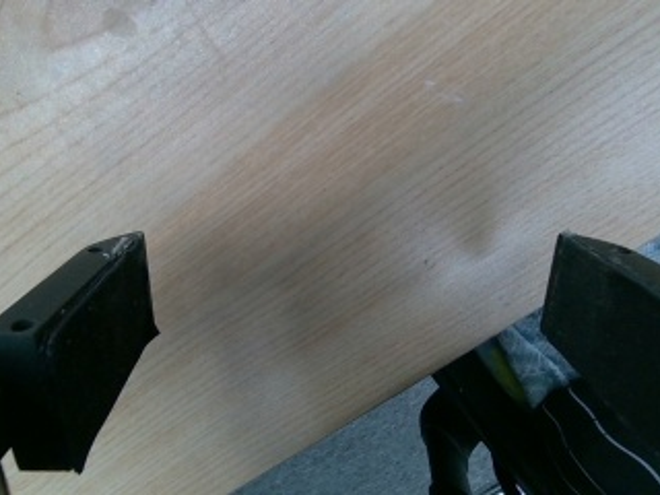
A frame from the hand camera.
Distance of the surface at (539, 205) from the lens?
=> 117 millimeters.
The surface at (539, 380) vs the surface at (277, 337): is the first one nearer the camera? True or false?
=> False.
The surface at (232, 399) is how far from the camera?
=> 134 millimeters.
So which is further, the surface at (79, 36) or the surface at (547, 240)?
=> The surface at (547, 240).
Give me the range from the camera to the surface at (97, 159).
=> 108 millimeters.
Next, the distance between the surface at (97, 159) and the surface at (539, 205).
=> 112 millimeters.
